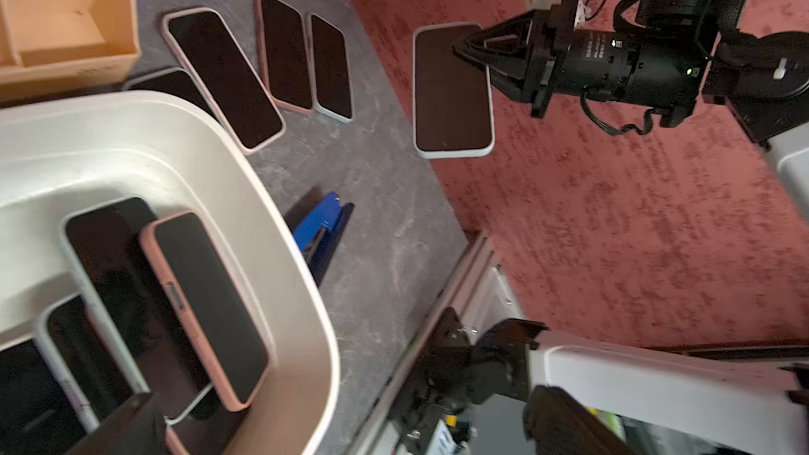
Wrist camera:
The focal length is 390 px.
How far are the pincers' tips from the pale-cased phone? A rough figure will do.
342 mm

